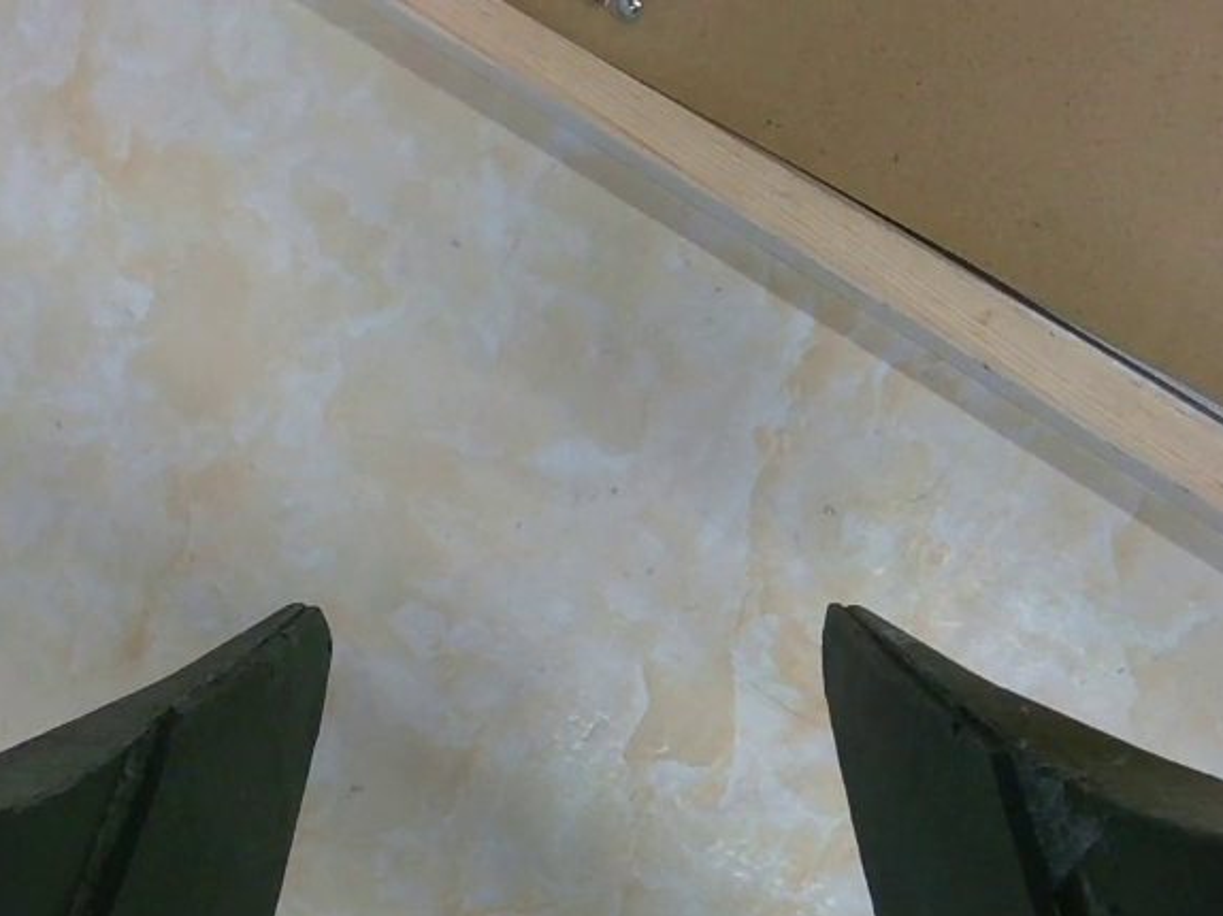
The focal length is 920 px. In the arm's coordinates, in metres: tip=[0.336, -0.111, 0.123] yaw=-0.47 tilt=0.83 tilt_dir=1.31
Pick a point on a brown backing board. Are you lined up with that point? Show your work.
Brown backing board: at (1181, 160)
Where the gripper would land if lowered straight down: (659, 559)
Gap right in the picture ≈ 0.125 m
Gap up in the picture ≈ 0.099 m
Picture right, in the arm's axes = (cos(yaw), sin(yaw)) = (cos(-0.47), sin(-0.47)) = (0.892, -0.453)
Picture up, in the arm's axes = (-sin(yaw), cos(yaw)) = (0.453, 0.892)
Move = gap right · picture right + gap up · picture up = 0.125 · (0.892, -0.453) + 0.099 · (0.453, 0.892) = (0.156, 0.032) m
Target = tip + move = (0.336, -0.111) + (0.156, 0.032) = (0.492, -0.079) m
Length of the move = √(0.156² + 0.032²) = 0.159 m
Lined up (within 0.02 m)? 0.159 ≥ 0.02, so no
